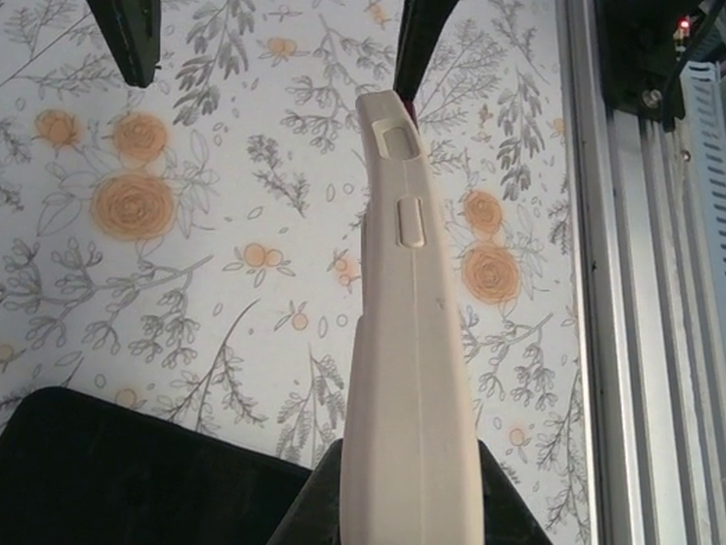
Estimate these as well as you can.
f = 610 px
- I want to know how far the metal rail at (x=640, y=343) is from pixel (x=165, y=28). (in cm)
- Roughly 34.7 cm
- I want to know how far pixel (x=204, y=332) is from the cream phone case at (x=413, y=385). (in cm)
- Roughly 24.4 cm
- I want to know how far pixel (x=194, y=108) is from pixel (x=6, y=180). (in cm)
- Roughly 10.0 cm
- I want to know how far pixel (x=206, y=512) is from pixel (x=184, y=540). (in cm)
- Roughly 1.4 cm
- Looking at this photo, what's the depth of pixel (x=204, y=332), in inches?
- Roughly 11.9 in
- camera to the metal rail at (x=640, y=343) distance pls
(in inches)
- Roughly 14.9 in
